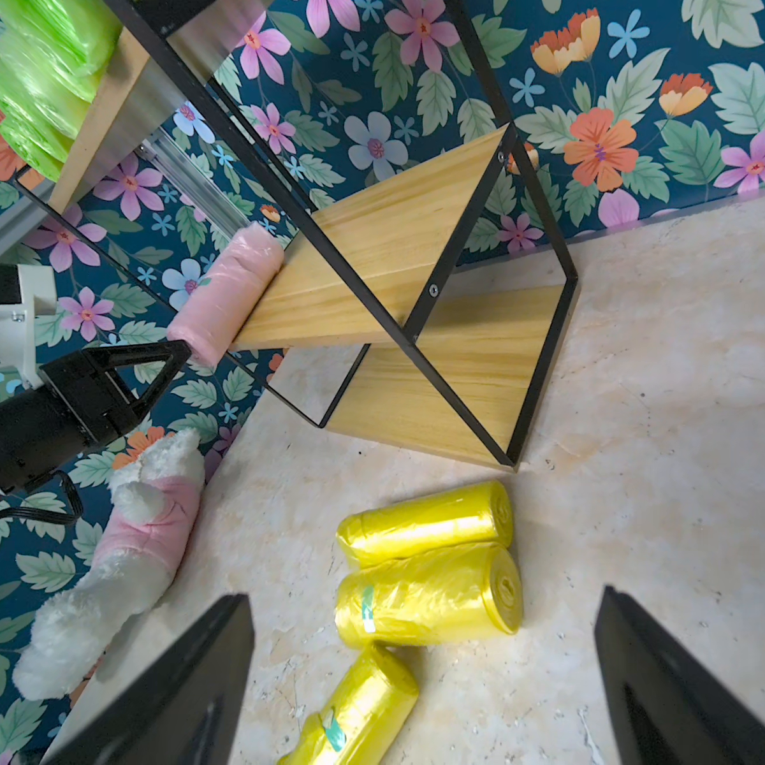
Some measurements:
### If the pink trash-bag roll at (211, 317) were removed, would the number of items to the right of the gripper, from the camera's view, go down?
no

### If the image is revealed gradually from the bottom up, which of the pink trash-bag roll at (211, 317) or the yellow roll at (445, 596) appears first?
the yellow roll

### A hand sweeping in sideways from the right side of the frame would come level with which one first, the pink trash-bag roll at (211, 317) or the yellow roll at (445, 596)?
the yellow roll

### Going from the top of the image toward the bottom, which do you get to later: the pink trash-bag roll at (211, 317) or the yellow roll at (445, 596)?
the yellow roll

